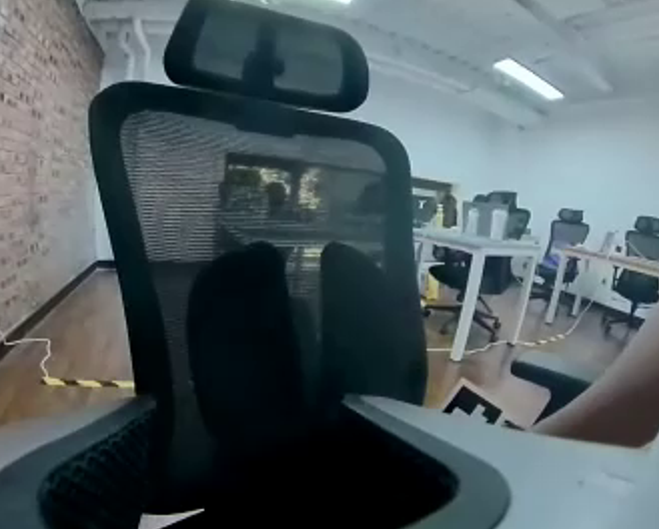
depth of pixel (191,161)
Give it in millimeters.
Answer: 332 mm
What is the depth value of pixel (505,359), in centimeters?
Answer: 190.1 cm
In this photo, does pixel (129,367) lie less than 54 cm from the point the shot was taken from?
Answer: No
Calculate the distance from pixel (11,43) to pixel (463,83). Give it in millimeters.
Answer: 4133 mm
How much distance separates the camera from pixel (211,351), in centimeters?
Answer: 30.3 cm
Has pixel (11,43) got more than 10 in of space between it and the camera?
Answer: Yes
